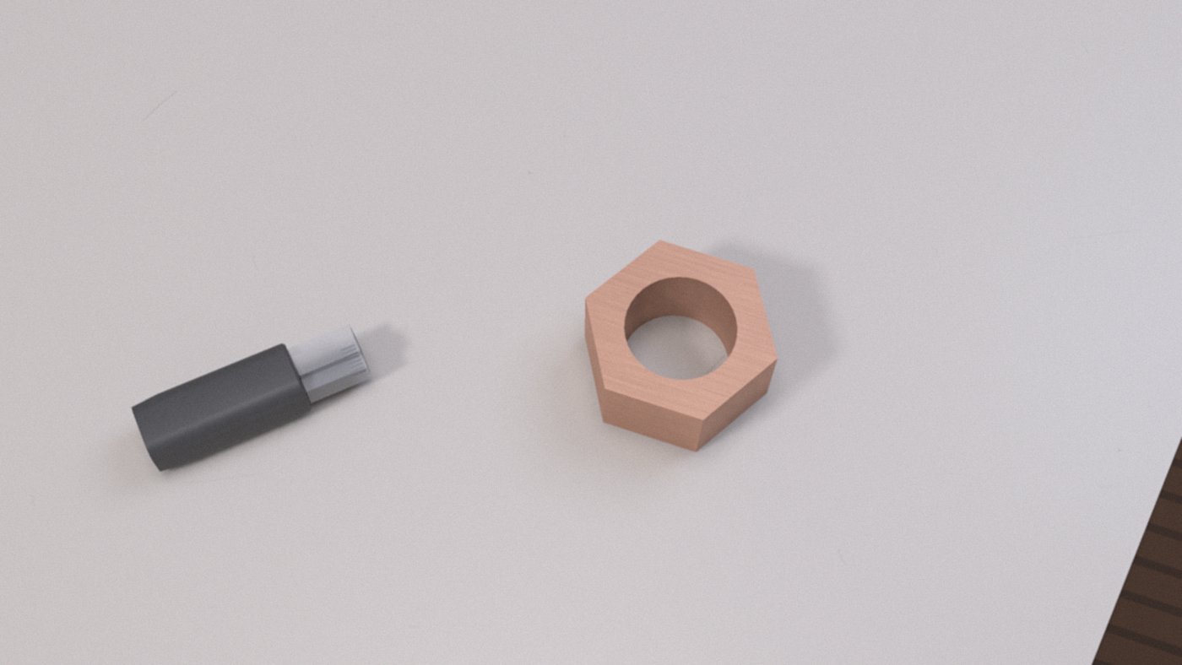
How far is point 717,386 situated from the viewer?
0.34 meters

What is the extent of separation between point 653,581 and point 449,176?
11.2cm

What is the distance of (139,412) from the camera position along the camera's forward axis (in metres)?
0.34

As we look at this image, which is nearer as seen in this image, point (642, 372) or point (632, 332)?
point (642, 372)

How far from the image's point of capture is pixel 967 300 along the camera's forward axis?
367 millimetres

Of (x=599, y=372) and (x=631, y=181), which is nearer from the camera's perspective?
(x=599, y=372)

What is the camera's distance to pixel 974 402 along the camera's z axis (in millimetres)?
357

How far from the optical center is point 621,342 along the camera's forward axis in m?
0.34

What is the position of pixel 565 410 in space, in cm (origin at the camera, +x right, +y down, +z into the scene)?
(-0.6, 1.8, 35.4)

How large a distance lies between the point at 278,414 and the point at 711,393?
0.10 m

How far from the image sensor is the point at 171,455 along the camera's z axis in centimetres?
33.8

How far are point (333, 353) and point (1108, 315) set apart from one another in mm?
181

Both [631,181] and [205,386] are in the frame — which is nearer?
[205,386]

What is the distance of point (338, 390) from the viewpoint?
351 millimetres

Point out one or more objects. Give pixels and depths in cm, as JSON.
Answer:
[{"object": "plug", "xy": [247, 397], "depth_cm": 34.0}]

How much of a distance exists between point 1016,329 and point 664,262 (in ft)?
0.28

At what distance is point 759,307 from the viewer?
0.34m

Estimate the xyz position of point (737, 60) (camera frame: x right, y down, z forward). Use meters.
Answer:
(0.037, -0.069, 0.395)
